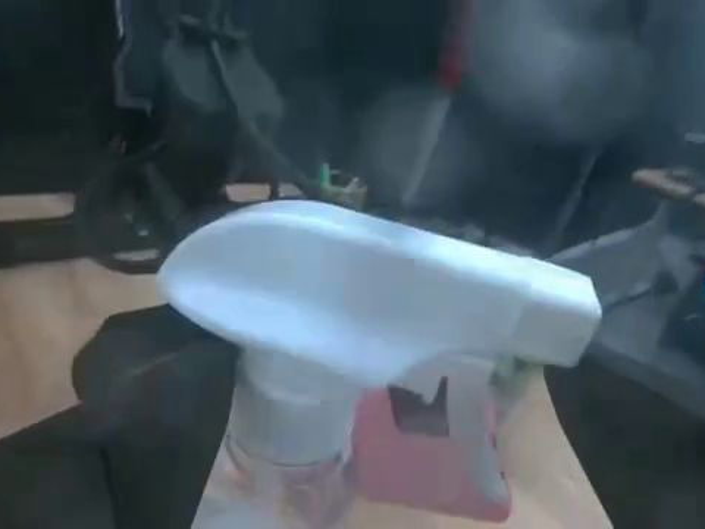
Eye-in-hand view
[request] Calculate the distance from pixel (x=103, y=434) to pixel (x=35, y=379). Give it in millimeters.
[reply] 409 millimeters
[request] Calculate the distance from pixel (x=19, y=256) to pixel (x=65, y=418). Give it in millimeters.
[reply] 572 millimeters
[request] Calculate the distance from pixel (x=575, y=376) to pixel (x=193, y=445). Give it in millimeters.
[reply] 75 millimeters
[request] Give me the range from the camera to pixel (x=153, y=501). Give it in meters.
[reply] 0.070 meters
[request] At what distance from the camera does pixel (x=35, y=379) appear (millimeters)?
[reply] 389 millimeters
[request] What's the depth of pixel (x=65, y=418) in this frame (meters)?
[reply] 0.063 meters
